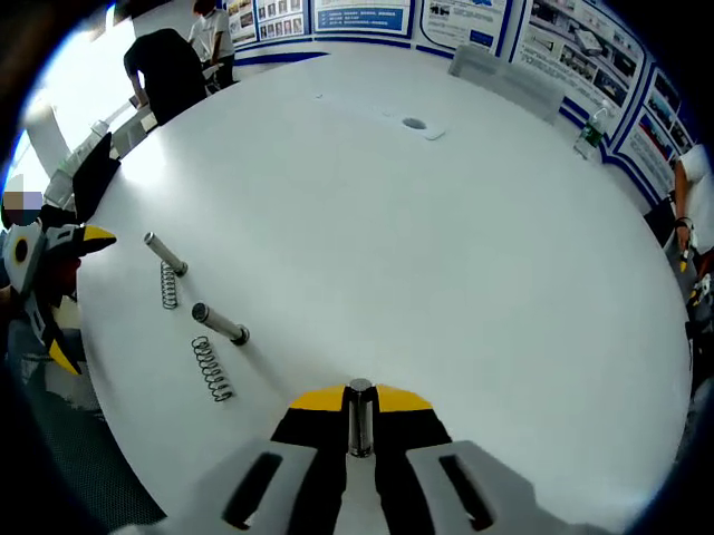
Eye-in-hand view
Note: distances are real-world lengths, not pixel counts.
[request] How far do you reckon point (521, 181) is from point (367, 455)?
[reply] 37cm
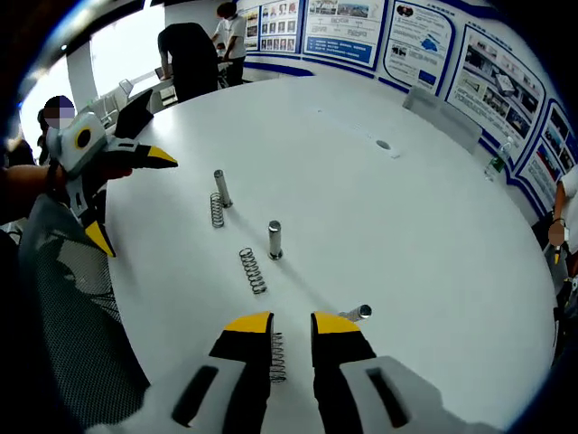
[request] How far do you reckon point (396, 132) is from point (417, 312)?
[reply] 50cm
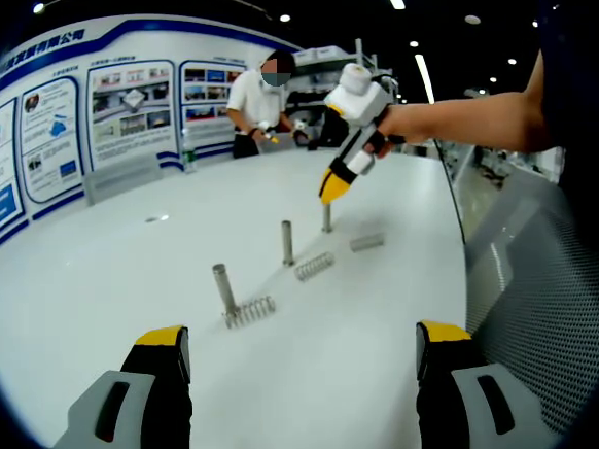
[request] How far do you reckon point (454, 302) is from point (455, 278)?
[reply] 5cm
